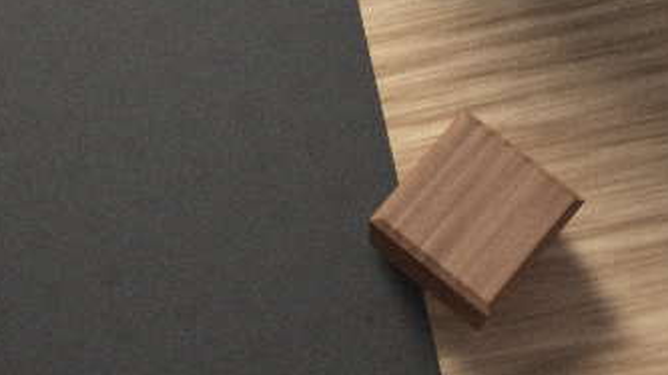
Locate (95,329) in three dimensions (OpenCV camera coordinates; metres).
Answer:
(-0.039, 0.023, 0.170)

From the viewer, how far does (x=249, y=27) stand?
18.1 centimetres

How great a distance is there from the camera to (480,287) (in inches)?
5.77

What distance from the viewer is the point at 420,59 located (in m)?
0.178

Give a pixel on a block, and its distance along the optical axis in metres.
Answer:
[472, 219], 0.149 metres

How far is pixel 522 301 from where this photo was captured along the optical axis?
0.550ft

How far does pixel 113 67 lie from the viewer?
18.0cm

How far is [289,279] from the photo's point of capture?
6.70 inches

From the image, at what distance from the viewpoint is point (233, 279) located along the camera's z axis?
0.171 meters

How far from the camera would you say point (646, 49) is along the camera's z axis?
0.580 ft
